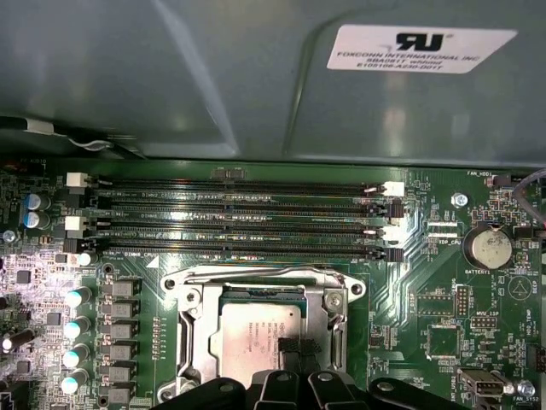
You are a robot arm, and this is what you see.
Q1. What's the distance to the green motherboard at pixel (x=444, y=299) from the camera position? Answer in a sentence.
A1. The camera is 17.1 centimeters from the green motherboard at pixel (x=444, y=299).

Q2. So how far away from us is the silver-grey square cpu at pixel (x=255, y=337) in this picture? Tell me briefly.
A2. 16.2 centimeters from the camera.

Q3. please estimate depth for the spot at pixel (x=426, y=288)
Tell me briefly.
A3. Maybe 17.1 centimeters.

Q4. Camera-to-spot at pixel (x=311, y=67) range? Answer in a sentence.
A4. That's 7.2 centimeters.

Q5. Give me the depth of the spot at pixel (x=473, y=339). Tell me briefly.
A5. Depth: 17.1 centimeters.

